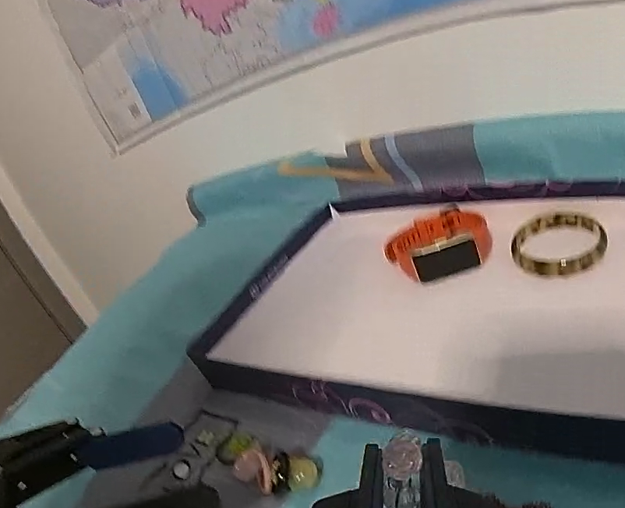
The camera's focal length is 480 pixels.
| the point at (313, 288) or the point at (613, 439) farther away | point at (313, 288) |
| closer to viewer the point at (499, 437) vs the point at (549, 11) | point at (499, 437) |
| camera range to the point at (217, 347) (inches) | 13 |
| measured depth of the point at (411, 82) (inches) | 16 |
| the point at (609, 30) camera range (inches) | 11 |
